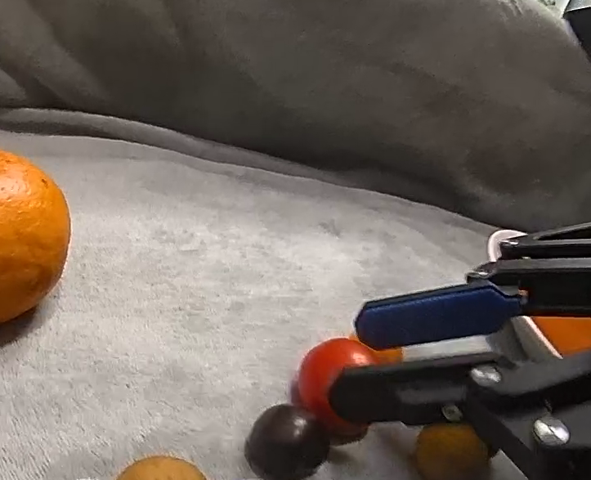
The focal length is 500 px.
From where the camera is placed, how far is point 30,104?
0.26 meters

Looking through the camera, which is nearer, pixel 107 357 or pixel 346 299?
pixel 107 357

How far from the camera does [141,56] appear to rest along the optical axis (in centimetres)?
26.7

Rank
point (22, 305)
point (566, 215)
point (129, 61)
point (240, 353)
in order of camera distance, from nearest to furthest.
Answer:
1. point (22, 305)
2. point (240, 353)
3. point (129, 61)
4. point (566, 215)

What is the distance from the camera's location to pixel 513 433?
0.10 m

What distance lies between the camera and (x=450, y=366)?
12.9 cm

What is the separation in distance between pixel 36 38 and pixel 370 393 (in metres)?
0.25

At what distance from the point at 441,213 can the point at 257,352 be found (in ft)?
0.81

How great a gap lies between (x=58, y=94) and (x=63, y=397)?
20.2 cm

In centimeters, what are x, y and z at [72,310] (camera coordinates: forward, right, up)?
(16.5, -7.9, -2.3)

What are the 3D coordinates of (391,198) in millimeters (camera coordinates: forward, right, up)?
(362, 70, 32)

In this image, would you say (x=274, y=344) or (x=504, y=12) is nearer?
(x=274, y=344)

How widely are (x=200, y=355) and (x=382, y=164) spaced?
9.16 inches

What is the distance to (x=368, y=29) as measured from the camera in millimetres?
287

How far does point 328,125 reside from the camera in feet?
1.06

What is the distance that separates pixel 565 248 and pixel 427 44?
0.18 m

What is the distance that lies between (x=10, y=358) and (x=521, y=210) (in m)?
0.42

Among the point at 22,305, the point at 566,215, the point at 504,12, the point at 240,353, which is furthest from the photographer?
the point at 566,215

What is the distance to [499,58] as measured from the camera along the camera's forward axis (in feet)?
1.06

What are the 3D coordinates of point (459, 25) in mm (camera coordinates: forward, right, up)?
(299, 113, 144)

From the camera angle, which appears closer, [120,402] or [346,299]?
[120,402]

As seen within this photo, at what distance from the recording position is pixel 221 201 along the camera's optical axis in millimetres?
266

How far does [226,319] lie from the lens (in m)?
0.19
